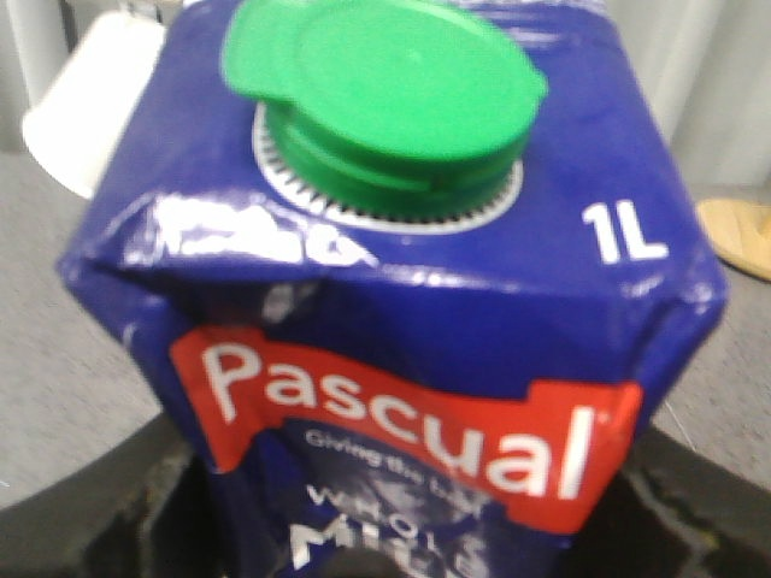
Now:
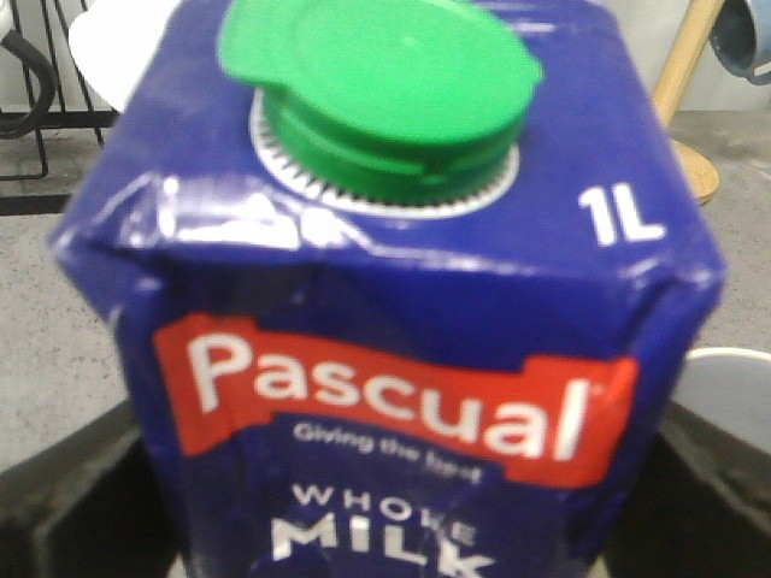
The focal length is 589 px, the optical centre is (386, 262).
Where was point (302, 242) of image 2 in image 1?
moved
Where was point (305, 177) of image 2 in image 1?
moved
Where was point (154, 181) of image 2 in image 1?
moved
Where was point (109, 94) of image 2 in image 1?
hidden
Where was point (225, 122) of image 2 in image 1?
moved
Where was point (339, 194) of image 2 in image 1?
moved
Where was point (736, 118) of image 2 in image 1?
out of view
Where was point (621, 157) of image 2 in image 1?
moved
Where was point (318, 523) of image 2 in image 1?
moved
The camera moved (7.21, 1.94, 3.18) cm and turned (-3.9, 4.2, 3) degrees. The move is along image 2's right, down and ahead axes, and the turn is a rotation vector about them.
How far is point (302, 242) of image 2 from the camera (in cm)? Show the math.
Same point in image 1: it moved, so can't triangulate
Depth ≈ 5.2 cm
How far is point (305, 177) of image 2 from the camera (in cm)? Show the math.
Same point in image 1: it moved, so can't triangulate
Depth ≈ 5.6 cm
